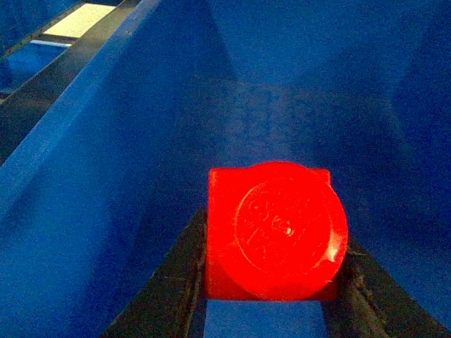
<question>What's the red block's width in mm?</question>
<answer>Approximately 31 mm</answer>
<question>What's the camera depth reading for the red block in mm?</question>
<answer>Approximately 73 mm</answer>
